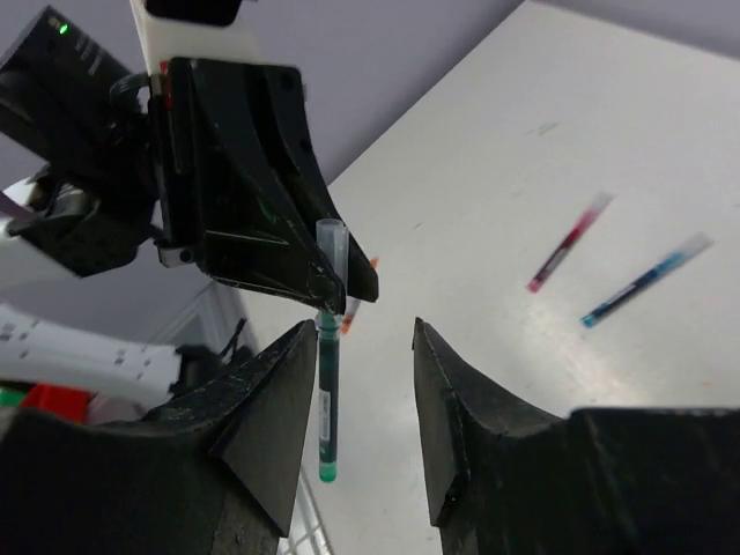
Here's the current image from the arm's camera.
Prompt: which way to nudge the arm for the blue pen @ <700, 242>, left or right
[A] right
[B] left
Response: [A]

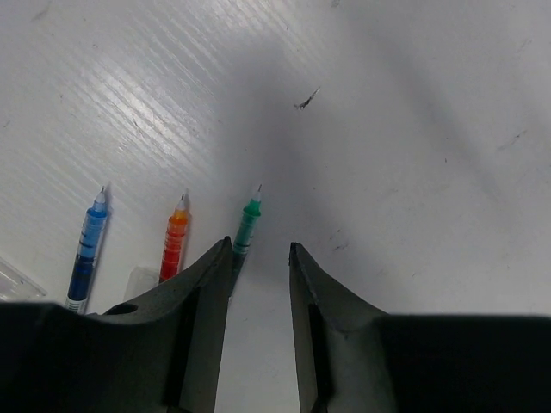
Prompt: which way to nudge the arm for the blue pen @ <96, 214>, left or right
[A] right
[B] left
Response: [B]

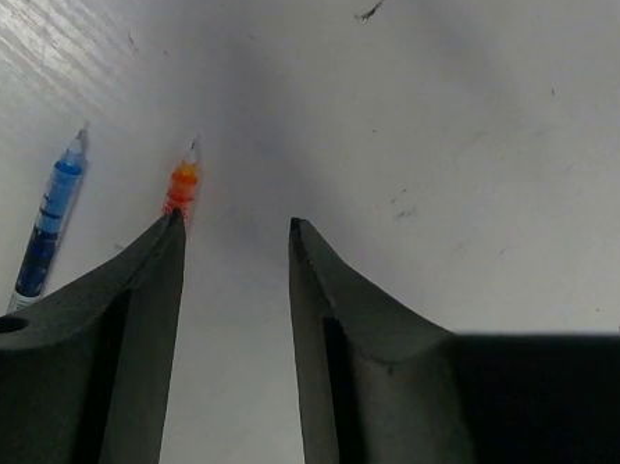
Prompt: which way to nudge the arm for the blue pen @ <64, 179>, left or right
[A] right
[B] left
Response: [B]

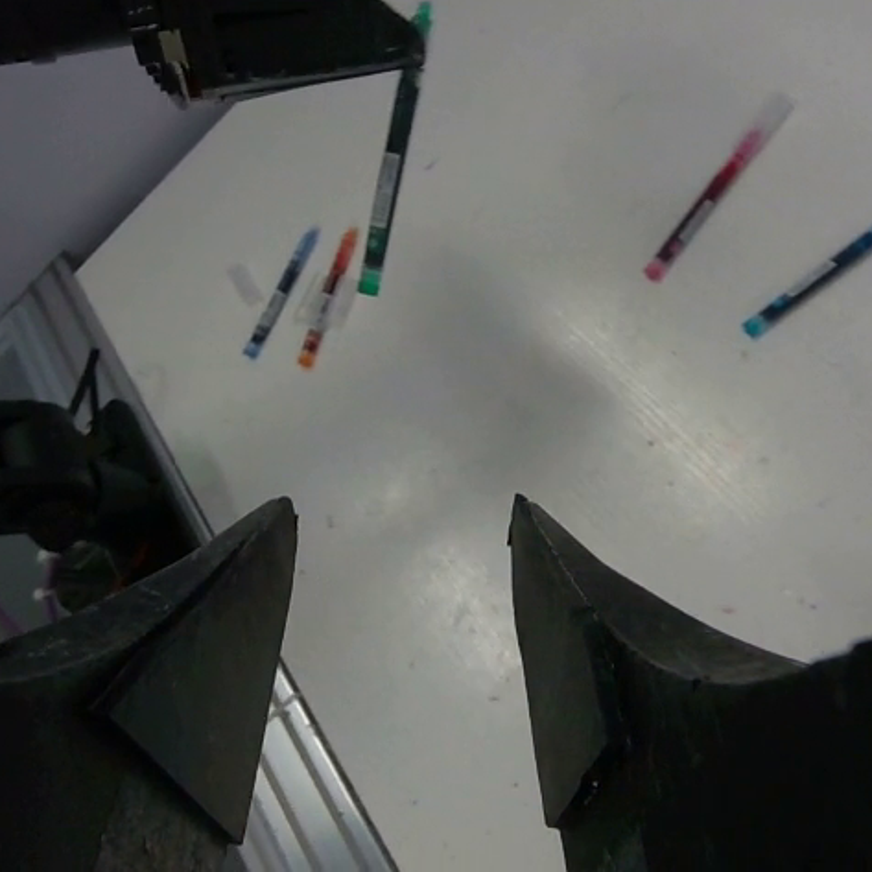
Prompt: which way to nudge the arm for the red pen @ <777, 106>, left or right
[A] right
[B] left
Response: [A]

